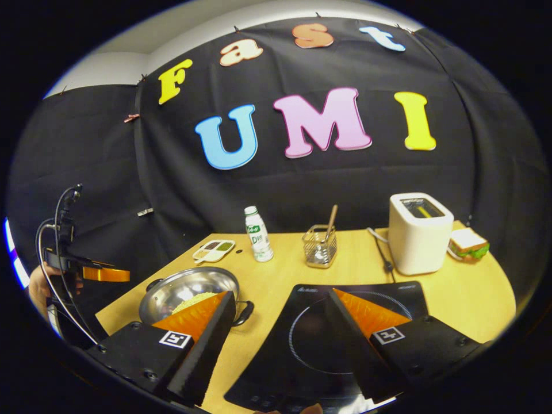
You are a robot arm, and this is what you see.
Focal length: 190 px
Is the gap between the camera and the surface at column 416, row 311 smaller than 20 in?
yes

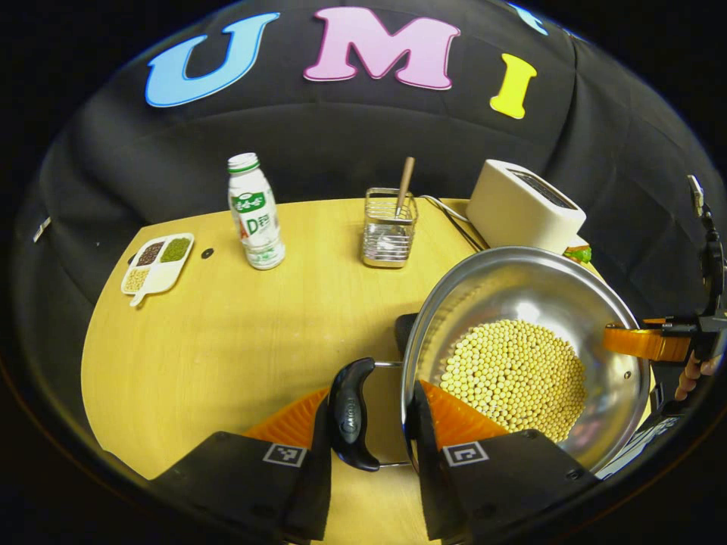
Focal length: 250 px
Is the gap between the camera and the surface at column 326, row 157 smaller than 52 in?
yes

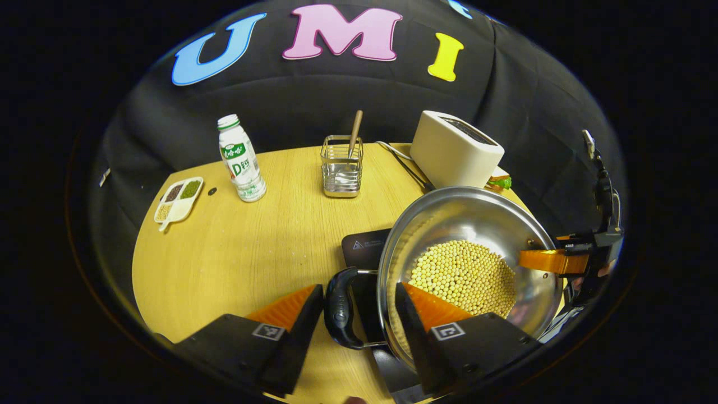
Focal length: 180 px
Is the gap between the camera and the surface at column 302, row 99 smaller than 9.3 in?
no

